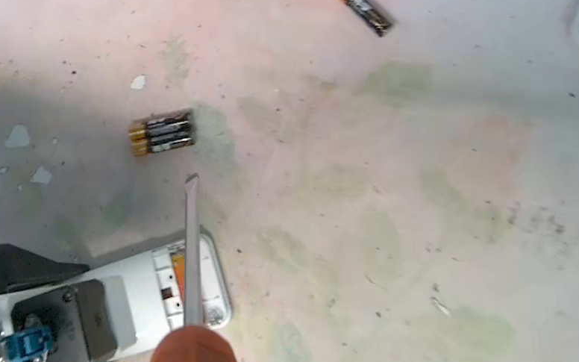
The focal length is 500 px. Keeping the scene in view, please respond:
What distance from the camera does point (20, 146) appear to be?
1.121 feet

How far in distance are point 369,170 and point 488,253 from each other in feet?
0.24

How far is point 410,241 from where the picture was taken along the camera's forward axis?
31.9cm

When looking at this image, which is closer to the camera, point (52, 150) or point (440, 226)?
point (440, 226)

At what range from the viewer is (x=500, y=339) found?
310mm

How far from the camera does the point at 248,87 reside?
33.6 cm

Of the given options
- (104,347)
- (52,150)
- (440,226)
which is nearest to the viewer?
(104,347)

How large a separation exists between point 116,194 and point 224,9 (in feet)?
0.47

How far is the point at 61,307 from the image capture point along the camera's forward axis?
186mm

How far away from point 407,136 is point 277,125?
78 mm

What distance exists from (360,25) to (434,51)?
4.7cm

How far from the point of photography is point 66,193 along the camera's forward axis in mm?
335

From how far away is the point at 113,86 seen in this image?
0.34m

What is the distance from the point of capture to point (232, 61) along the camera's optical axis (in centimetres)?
33.8

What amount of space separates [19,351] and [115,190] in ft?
0.57

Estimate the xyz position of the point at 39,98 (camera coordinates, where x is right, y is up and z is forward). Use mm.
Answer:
(-186, 56, 345)

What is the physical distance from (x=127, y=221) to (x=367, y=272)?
6.07 inches

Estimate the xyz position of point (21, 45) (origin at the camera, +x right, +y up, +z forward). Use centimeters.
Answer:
(-20.7, 9.7, 35.1)

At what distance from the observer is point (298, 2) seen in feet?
1.12

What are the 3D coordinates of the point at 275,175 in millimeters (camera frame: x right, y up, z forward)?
(-11, 4, 328)

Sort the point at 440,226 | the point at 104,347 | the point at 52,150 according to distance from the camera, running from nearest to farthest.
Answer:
the point at 104,347 → the point at 440,226 → the point at 52,150

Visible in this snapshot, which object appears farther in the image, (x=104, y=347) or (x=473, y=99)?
(x=473, y=99)
